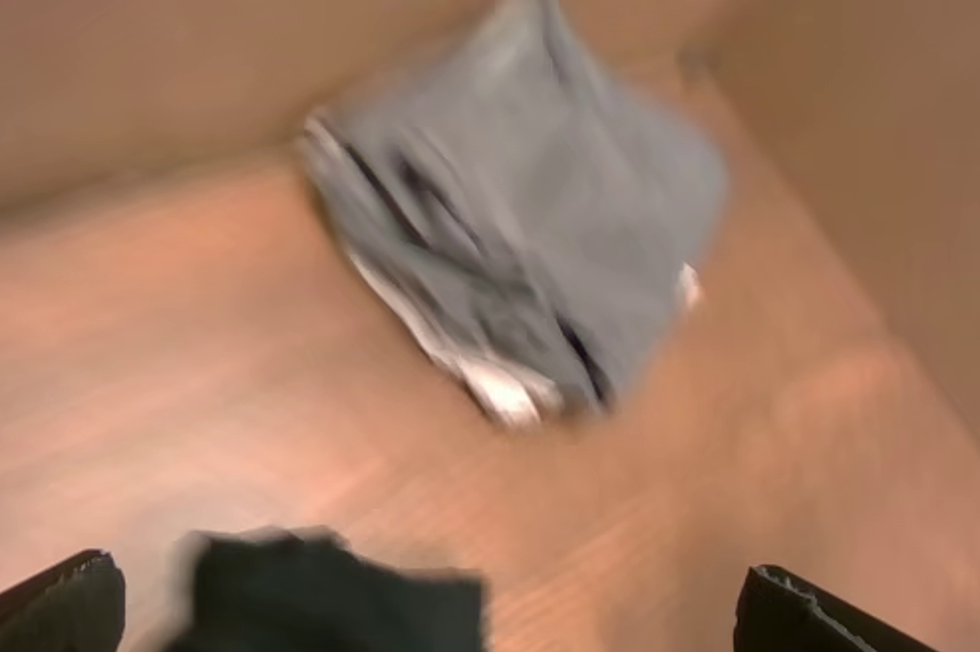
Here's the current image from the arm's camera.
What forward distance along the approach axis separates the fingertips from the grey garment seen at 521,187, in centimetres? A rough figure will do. 41 centimetres or so.
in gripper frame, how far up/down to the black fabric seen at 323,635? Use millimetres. Shift 220 millimetres down.
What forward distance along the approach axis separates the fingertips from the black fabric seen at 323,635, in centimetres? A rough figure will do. 18 centimetres or so.
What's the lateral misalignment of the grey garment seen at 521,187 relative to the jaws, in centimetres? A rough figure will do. 6 centimetres to the right, approximately.
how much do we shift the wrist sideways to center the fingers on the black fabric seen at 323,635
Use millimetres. From here, 61 millimetres to the left.
